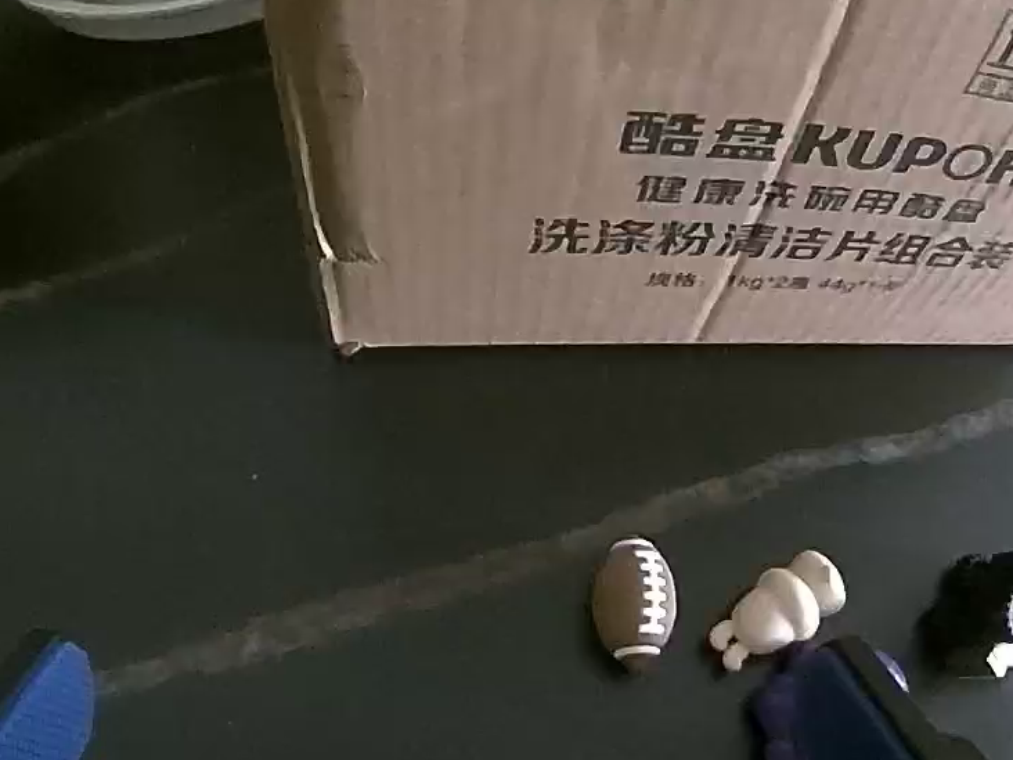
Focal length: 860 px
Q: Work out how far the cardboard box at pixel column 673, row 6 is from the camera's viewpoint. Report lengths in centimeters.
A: Approximately 13.4 cm.
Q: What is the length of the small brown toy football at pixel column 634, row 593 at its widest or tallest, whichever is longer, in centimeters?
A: It comes to about 3.2 cm.
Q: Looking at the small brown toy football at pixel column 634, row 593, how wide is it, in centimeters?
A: Roughly 2.0 cm.
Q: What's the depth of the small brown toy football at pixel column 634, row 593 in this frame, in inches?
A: Roughly 7.5 in.
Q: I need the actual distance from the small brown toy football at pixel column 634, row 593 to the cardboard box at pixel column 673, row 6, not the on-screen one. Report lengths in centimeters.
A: I'd say 12.7 cm.
